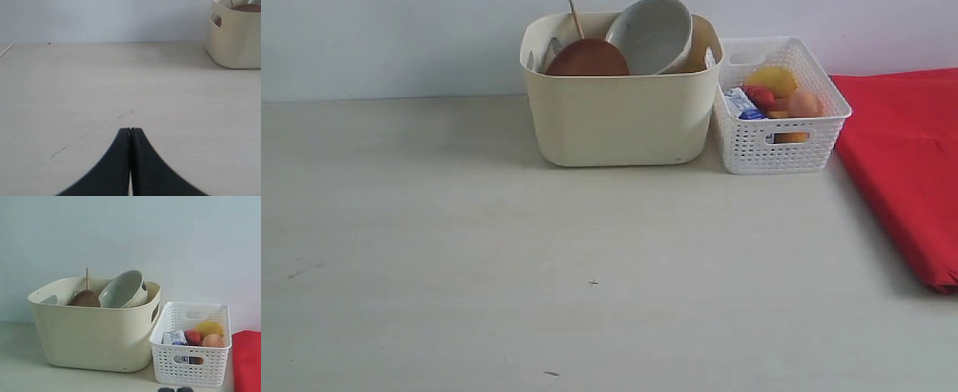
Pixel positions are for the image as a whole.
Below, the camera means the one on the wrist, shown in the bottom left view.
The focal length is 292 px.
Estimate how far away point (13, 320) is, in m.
0.812
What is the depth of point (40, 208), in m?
0.661
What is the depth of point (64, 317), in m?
0.535
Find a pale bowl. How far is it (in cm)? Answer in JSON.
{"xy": [124, 288], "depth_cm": 63.4}
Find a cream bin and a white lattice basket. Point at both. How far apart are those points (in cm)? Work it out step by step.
Cream bin: at (95, 335), depth ≈ 54.4 cm
White lattice basket: at (191, 354), depth ≈ 50.9 cm
Difference across the image ≈ 17.9 cm
Depth difference = 54.4 - 50.9 = 3.5 cm
Total distance = √(difference across the image² + depth difference²) = √(17.9² + 3.5²) = 18.2 cm
